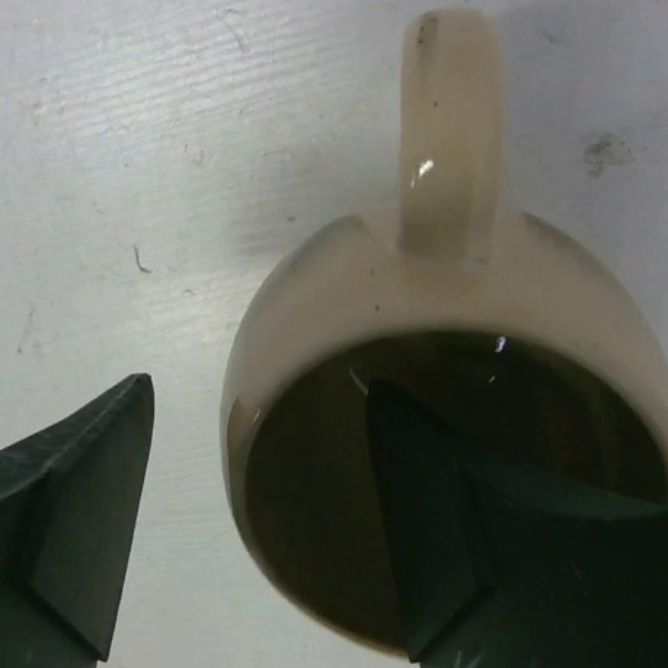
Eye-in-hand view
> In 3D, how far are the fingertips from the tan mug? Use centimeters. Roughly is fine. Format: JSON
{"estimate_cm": 7}
